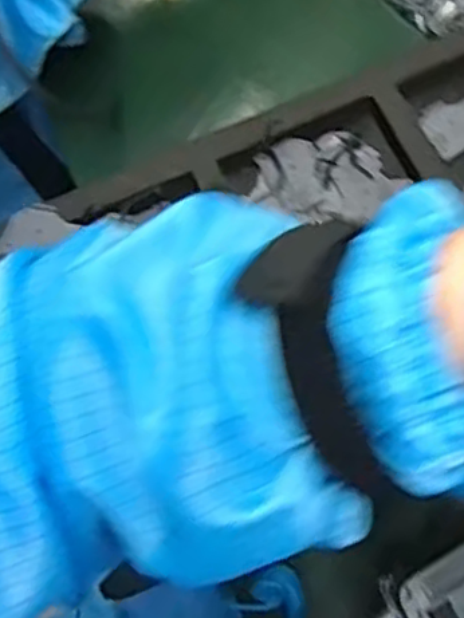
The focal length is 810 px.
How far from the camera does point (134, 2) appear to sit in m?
0.567

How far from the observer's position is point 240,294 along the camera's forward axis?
214 mm

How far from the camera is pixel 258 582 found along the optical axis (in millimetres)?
350

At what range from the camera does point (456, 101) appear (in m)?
0.472

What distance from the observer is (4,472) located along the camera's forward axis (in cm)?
23.1

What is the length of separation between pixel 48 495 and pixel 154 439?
0.041 metres

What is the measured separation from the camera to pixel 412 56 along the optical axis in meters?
0.470

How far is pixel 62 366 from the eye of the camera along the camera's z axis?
0.230m

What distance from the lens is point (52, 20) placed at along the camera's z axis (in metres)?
0.479

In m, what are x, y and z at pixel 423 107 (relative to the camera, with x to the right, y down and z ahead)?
(0.116, -0.122, 0.474)

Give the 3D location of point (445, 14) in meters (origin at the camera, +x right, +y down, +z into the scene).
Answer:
(0.134, -0.185, 0.487)

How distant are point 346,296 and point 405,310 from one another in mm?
15

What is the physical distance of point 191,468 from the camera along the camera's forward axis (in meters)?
0.208

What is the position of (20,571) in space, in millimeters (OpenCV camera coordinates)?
(-58, 72, 237)
